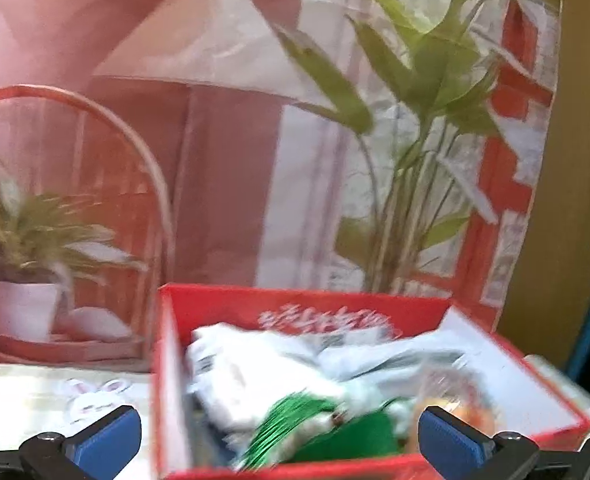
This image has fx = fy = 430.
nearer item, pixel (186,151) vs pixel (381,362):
pixel (381,362)
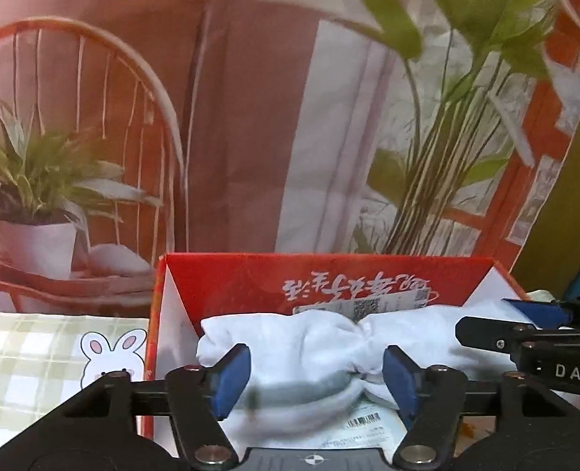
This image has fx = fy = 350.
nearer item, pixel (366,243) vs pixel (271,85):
pixel (271,85)
